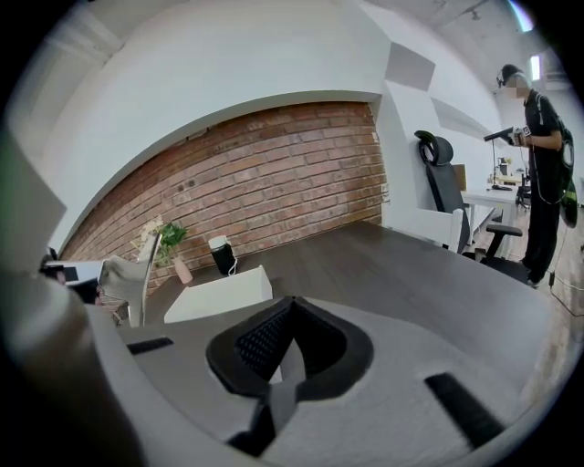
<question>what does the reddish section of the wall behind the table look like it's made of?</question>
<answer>it looks like it's made of bricks.</answer>
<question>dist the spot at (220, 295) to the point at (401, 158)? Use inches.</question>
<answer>36.7 inches.</answer>
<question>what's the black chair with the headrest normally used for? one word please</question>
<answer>sitting</answer>
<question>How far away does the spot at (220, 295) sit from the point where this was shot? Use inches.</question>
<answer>11.1 inches.</answer>
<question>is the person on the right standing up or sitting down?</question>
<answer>they're standing up.</answer>
